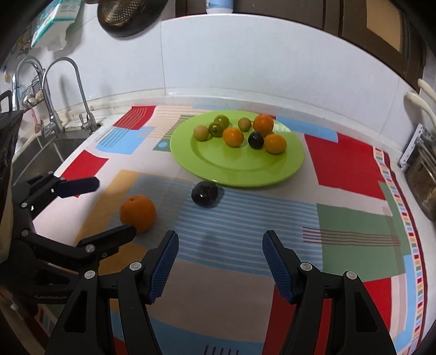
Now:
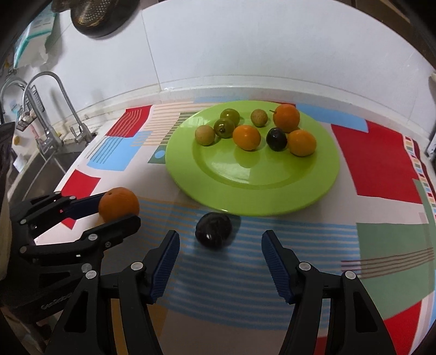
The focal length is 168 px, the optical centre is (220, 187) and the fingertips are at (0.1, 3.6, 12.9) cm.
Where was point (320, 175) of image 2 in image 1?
[286, 166]
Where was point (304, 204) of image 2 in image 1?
[272, 182]
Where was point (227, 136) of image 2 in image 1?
[218, 136]
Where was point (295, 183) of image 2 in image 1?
[267, 170]
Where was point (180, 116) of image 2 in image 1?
[180, 118]
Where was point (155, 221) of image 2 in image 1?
[155, 193]
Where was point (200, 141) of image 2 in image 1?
[197, 136]
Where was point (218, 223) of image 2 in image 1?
[209, 187]
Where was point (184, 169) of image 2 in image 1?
[183, 155]
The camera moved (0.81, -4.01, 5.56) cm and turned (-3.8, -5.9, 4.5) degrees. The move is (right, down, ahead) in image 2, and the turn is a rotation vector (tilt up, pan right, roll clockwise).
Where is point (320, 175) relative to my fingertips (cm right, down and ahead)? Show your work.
Match in image 1: (286, 166)
Lens distortion: significant, but it mostly cancels in the depth
Without the rotation = (286, 166) rotated by (3.8, 5.9, -4.5) degrees = (305, 147)
Disparity in y = 147 - 175 = -28 px
Pixels from centre = 147 - 187 = -40 px
Depth = (focal length * move down - pixels from centre * move ahead) / disparity = (168 * (-4.01) - (-40) * 5.56) / (-28) = (-673.68 - (-222.4)) / (-28) = -451.28 / (-28) = 16.1 cm
Right of the camera ≈ 10.9 cm
Down from the camera ≈ -1.4 cm
From the fingertips = (right, down, depth) - fingertips = (10.9, -1.4, 16.1) - (0.1, 3.6, 12.9) = (10.8, -5.0, 3.2) cm
If I closed now, would that point be between the fingertips? no
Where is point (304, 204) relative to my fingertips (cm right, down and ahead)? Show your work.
Match in image 1: (272, 182)
Lens distortion: small
Without the rotation = (272, 182) rotated by (3.8, 5.9, -4.5) degrees = (291, 165)
Disparity in y = 165 - 204 = -39 px
Pixels from centre = 165 - 187 = -22 px
Depth = (focal length * move down - pixels from centre * move ahead) / disparity = (168 * (-4.01) - (-22) * 5.56) / (-39) = (-673.68 - (-122.32)) / (-39) = -551.36 / (-39) = 14.1 cm
Right of the camera ≈ 7.8 cm
Down from the camera ≈ 1.6 cm
From the fingertips = (right, down, depth) - fingertips = (7.8, 1.6, 14.1) - (0.1, 3.6, 12.9) = (7.7, -2.0, 1.2) cm
If I closed now, would that point be between the fingertips? no
